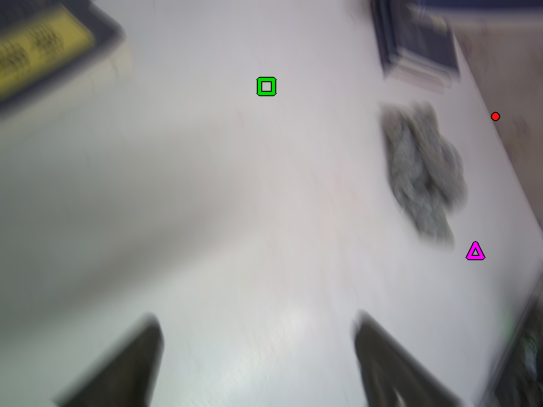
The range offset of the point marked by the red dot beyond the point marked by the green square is 29.7 cm.
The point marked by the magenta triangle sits 36.6 cm from the camera.
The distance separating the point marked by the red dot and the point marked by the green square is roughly 59.0 cm.
